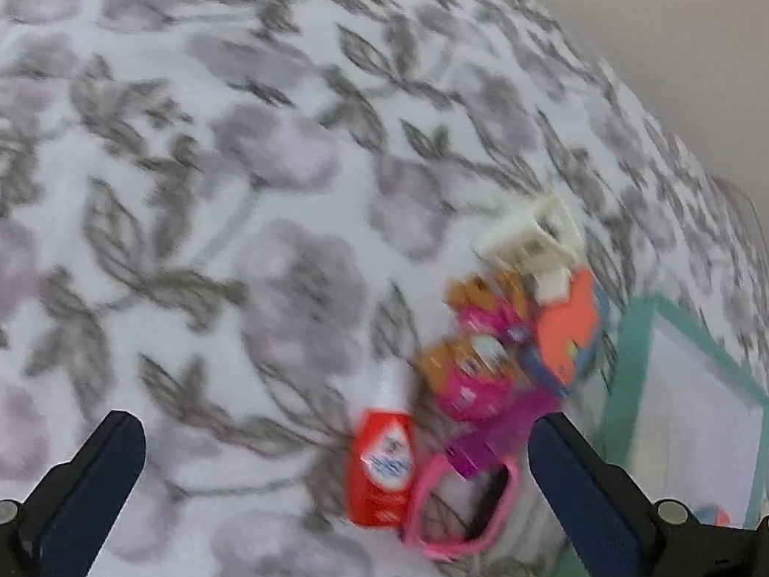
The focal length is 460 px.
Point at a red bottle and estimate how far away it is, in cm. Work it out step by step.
Position in the image: (382, 450)
Edges: (354, 439), (413, 447)
Size in the image = √((413 - 354)² + (447 - 439)²) = 60 px
Actual size ≈ 2.6 cm
Depth = focal length · actual size / size in the image = 460 · 2.6 / 60 = 19.9 cm
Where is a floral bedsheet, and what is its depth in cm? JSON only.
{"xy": [160, 126], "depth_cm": 21.6}
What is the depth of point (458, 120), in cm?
26.8
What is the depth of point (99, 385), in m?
0.175
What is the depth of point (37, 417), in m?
0.163
